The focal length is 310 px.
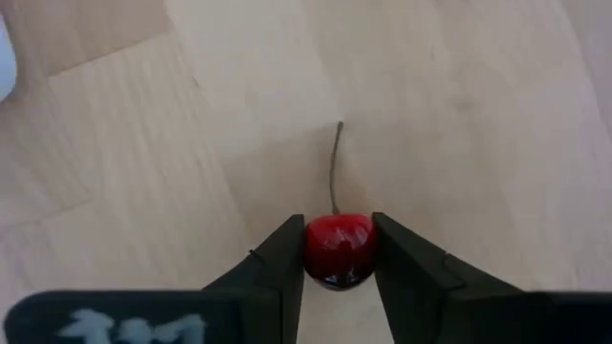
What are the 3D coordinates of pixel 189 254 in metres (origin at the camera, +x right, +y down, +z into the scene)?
(-0.043, 0.030, 0.114)

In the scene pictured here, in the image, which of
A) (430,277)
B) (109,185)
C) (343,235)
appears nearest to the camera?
(430,277)

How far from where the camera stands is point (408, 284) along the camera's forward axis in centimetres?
7.2

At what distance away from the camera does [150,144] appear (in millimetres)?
112

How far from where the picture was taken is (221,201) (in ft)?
0.373

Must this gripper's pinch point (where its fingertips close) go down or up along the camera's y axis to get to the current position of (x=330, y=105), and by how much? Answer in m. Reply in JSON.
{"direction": "up", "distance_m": 0.044}

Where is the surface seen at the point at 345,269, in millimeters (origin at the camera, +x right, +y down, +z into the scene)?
(11, 27, 87)

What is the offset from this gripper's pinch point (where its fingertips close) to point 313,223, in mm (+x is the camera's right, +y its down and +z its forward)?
(-9, -4, -16)

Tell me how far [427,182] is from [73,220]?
0.131 meters

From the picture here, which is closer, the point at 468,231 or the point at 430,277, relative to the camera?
the point at 430,277

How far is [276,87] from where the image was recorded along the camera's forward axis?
11.4cm

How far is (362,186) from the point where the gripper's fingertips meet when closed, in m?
0.018

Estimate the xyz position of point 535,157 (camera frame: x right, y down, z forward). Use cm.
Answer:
(8.7, -0.6, 11.7)

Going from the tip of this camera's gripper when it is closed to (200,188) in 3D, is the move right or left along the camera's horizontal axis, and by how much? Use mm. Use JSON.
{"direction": "left", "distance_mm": 50}

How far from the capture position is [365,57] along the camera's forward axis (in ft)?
0.376

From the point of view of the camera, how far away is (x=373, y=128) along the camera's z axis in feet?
0.378

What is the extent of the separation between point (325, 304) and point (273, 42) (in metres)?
0.099

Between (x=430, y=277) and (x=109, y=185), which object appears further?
(x=109, y=185)

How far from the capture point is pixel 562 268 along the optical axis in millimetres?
118

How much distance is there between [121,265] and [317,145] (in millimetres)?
84

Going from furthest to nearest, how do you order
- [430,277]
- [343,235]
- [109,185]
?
[109,185]
[343,235]
[430,277]

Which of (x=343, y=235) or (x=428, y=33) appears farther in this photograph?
(x=428, y=33)

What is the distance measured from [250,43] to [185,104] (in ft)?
0.107

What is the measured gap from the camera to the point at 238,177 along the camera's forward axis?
4.48 inches

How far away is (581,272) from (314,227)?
0.110 metres

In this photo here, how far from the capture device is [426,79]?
116 mm

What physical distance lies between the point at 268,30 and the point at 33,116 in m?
0.090
